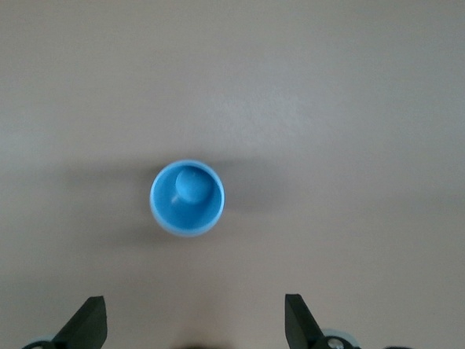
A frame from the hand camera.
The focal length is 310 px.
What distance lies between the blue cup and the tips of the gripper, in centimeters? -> around 28.3 cm
